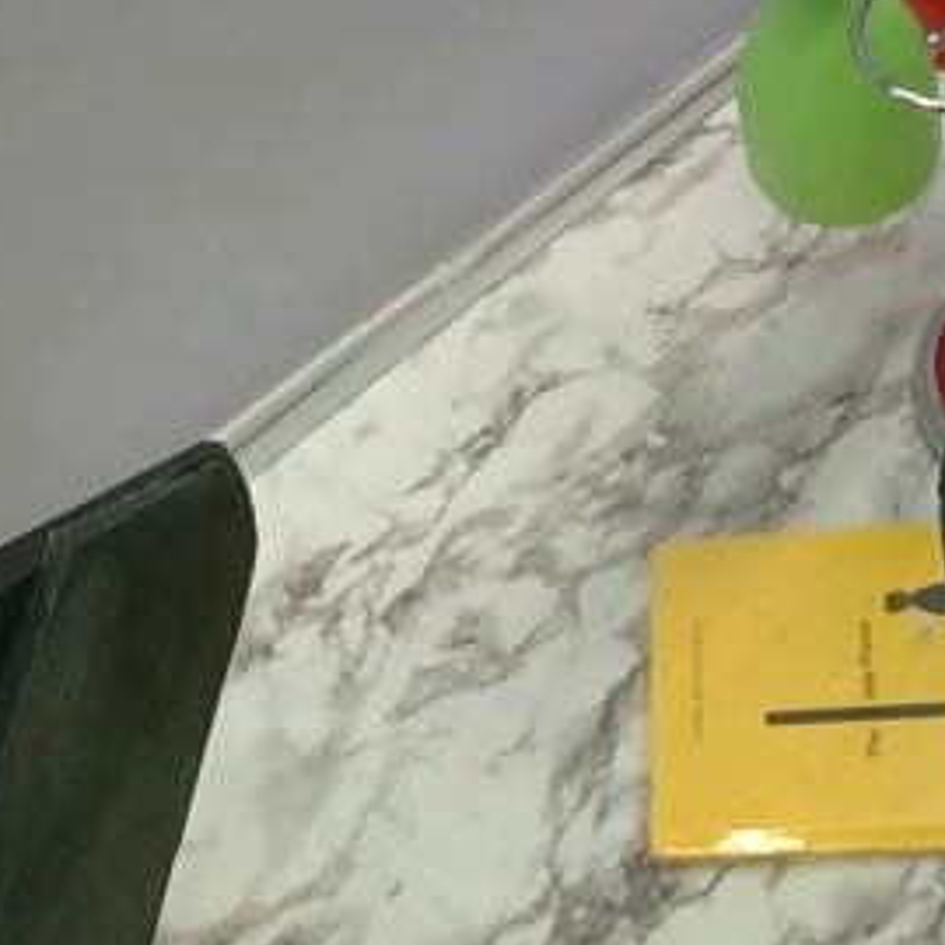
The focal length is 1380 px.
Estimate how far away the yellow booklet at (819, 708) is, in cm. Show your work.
True size ≈ 14.4 cm
Endpoints: (815, 532), (824, 851)
Size in pixels = √((824 − 815)² + (851 − 532)²) = 319 px
Distance = focal length × true size ÷ size in pixels = 1380 × 14.4 ÷ 319 = 62.3 cm
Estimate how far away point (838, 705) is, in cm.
61.1
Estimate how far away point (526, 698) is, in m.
0.652
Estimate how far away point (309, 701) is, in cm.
66.9
